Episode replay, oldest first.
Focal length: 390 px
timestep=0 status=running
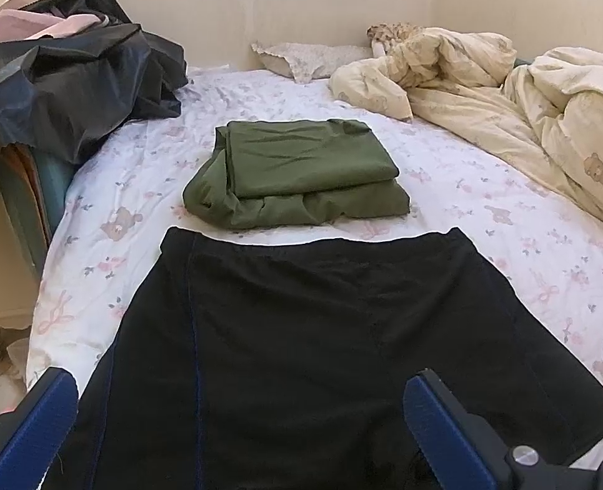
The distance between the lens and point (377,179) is 21.8 in.
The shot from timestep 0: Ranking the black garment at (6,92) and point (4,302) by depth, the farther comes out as point (4,302).
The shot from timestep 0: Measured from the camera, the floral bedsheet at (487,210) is 24.0 in away.
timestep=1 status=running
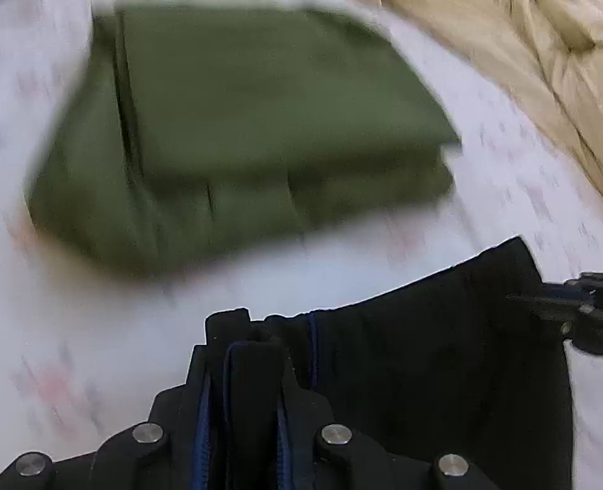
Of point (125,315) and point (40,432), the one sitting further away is point (125,315).
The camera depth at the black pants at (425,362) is 6.9 in.
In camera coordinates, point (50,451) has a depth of 5.5 in.
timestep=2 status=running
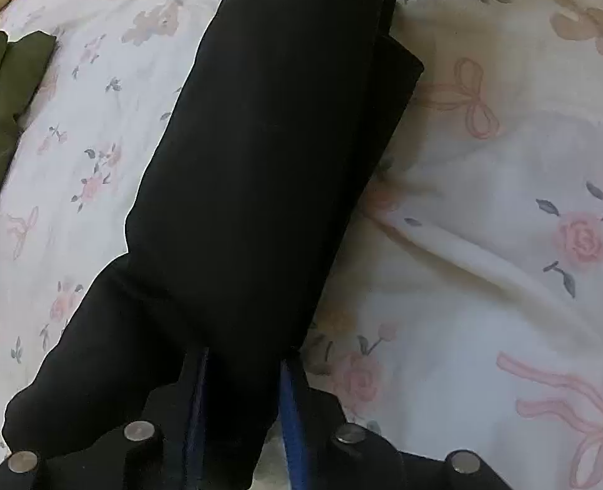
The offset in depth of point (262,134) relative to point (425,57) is -1.5 in.
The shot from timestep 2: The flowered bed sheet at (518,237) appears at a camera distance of 5.1 in.
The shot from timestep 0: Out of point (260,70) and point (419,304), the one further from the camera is point (260,70).
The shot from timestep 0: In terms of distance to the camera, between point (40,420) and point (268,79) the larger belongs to point (268,79).
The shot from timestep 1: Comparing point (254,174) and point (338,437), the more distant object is point (254,174).
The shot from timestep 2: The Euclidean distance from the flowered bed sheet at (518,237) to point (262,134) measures 4.0 in.
